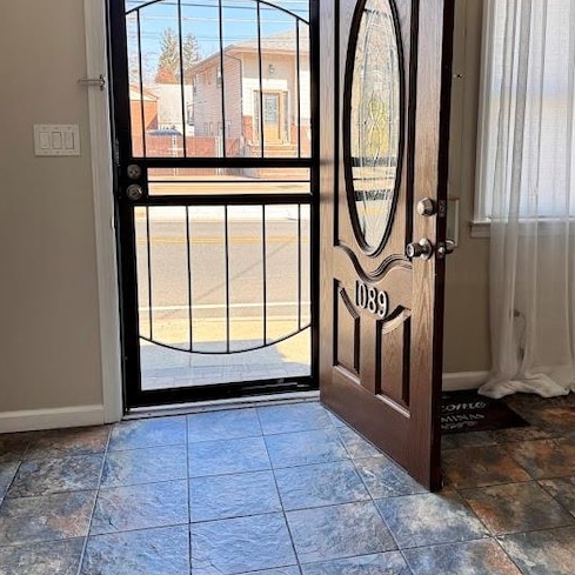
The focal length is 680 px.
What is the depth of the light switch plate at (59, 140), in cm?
279.5
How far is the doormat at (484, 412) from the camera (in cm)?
314.0
